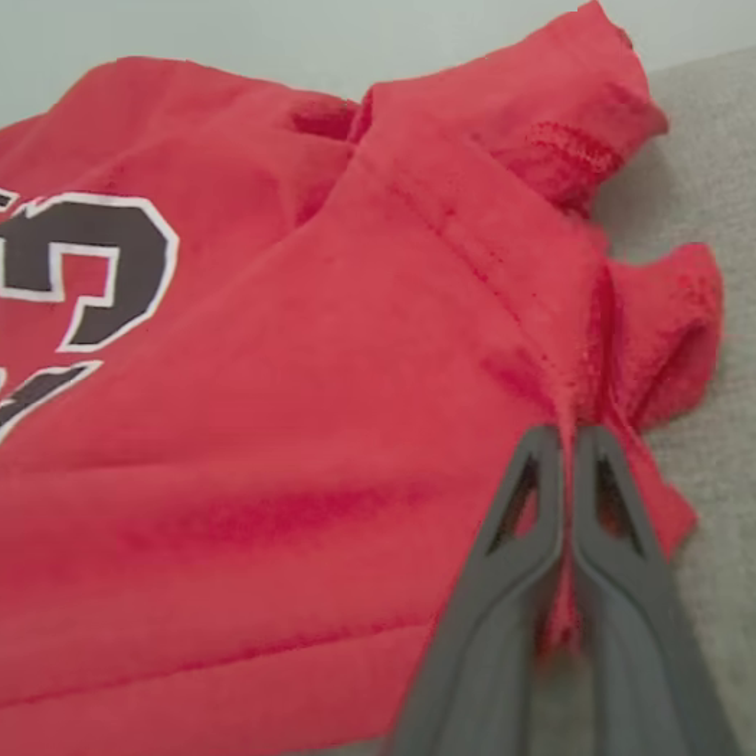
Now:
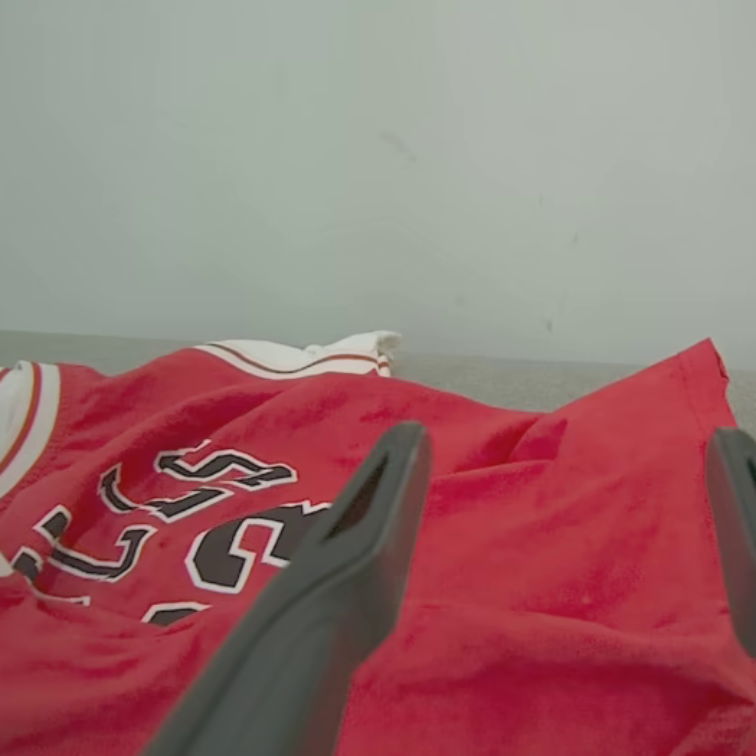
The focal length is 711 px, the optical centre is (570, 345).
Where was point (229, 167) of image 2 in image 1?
out of view
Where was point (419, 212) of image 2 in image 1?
out of view
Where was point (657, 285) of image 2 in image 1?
out of view
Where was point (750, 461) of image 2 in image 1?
on the gripper
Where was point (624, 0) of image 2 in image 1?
out of view
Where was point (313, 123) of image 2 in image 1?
out of view
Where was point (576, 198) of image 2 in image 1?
out of view
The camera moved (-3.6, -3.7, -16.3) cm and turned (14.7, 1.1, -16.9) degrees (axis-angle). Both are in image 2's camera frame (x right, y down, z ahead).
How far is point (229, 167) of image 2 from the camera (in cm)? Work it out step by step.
Same point in image 1: out of view, so can't triangulate
Depth: about 67.0 cm
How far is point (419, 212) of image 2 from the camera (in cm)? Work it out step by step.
Same point in image 1: out of view, so can't triangulate
Depth: about 66.7 cm
